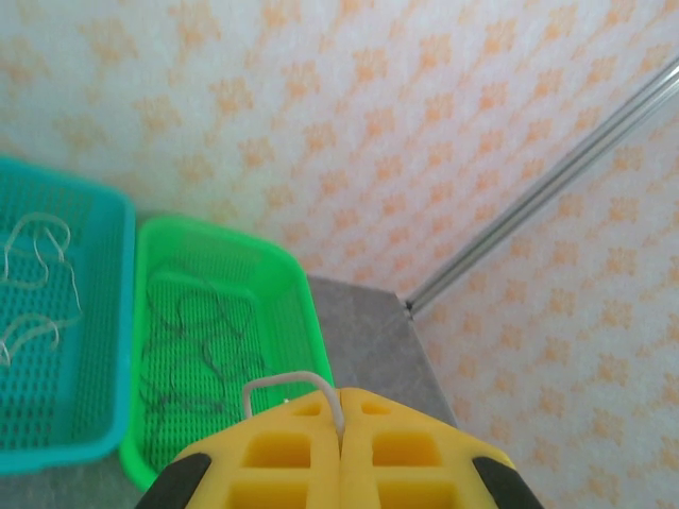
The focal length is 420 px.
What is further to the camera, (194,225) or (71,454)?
(194,225)

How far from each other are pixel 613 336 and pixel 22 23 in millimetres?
921

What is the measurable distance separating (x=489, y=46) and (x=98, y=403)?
25.65 inches

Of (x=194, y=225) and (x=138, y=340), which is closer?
(x=138, y=340)

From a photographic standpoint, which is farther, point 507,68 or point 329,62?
point 507,68

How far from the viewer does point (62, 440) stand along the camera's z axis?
0.424m

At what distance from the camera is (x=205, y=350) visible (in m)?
0.592

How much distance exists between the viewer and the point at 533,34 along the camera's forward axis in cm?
58.9

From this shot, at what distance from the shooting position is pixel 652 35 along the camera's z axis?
65.4 centimetres

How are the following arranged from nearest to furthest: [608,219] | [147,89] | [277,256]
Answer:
[147,89] → [277,256] → [608,219]

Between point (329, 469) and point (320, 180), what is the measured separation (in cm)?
63.8

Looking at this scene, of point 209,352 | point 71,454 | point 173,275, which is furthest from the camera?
point 173,275

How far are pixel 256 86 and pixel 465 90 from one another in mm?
315

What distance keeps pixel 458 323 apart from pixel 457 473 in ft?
3.113

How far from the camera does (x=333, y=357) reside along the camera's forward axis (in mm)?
743

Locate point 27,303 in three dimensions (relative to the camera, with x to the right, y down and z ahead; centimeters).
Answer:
(-37.4, 5.9, 49.2)

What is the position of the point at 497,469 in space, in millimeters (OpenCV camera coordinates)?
(23, 31, 61)

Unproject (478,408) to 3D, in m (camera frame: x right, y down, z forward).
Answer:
(0.294, 0.325, 0.881)

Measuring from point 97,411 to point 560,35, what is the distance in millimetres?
756

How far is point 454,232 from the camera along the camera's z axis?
35.42 inches

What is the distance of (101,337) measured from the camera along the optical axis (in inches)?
17.91

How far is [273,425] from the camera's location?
0.240 ft

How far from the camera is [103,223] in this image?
0.558 m
